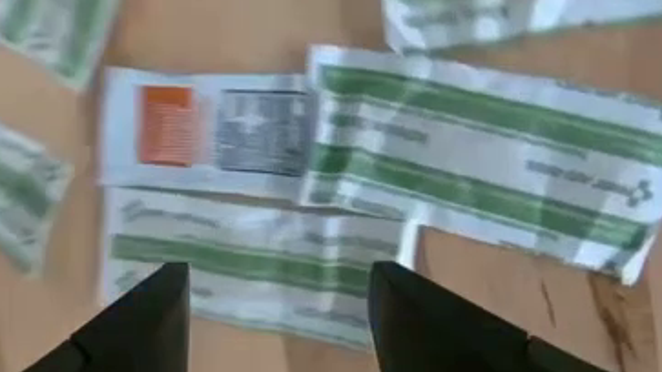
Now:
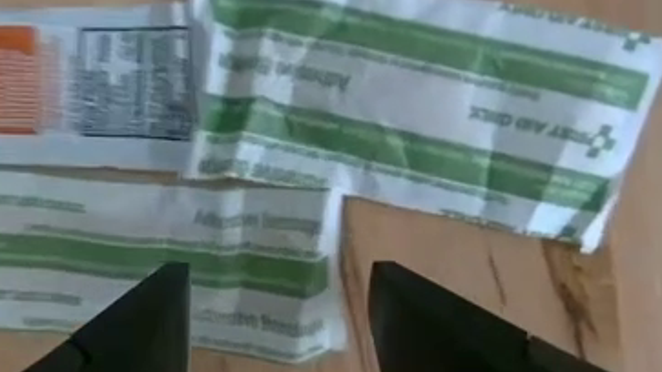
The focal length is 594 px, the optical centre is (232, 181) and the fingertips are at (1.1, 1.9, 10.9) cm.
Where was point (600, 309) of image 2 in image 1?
[640, 333]
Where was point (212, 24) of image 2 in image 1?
[322, 91]
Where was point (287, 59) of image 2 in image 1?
[380, 119]
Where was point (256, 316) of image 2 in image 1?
[347, 315]
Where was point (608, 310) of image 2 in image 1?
[647, 335]
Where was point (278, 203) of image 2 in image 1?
[367, 228]
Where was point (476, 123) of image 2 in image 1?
[532, 173]
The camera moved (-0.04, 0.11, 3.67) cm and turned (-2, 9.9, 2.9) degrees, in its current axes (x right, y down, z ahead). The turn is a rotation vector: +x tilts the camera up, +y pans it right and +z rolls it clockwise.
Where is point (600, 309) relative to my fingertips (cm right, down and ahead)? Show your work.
Same point in image 1: (640, 333)
Lens distortion: small
Corrected for the turn = (640, 333) rotated by (2, -9.9, -2.9) degrees = (507, 282)
Parallax in x = 507 - 600 = -93 px
Pixels from centre = 507 - 232 = 275 px
Depth = (focal length · move right - pixels from centre · move ahead) / parallax = (594 · (-0.04) - 275 · 3.67) / (-93) = (-23.76 - 1009.25) / (-93) = -1033.01 / (-93) = 11.1 cm
Right of the camera = (x - centre x) · depth / focal length = (600 - 232) · 11.1 / 594 = 6.9 cm
Down from the camera = (y - centre y) · depth / focal length = (309 - 181) · 11.1 / 594 = 2.4 cm
Offset = (right, down, depth) - fingertips = (6.9, 2.4, 11.1) - (1.1, 1.9, 10.9) = (5.8, 0.5, 0.2) cm
Would closing now pinch that exact spot? no
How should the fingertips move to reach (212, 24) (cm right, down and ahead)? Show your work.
Same point in image 1: (322, 91)
Lens distortion: small
Corrected for the turn = (322, 91) rotated by (2, -9.9, -2.9) degrees = (214, 69)
Parallax in y = 69 - 24 = 45 px
Pixels from centre = 69 - 181 = -112 px
Depth = (focal length · move down - pixels from centre · move ahead) / parallax = (594 · 0.11 - (-112) · 3.67) / 45 = (65.34 - (-411.04)) / 45 = 476.38 / 45 = 10.6 cm
Right of the camera = (x - centre x) · depth / focal length = (212 - 232) · 10.6 / 594 = -0.4 cm
Down from the camera = (y - centre y) · depth / focal length = (24 - 181) · 10.6 / 594 = -2.8 cm
Offset = (right, down, depth) - fingertips = (-0.4, -2.8, 10.6) - (1.1, 1.9, 10.9) = (-1.5, -4.7, -0.3) cm
Would closing now pinch that exact spot? no
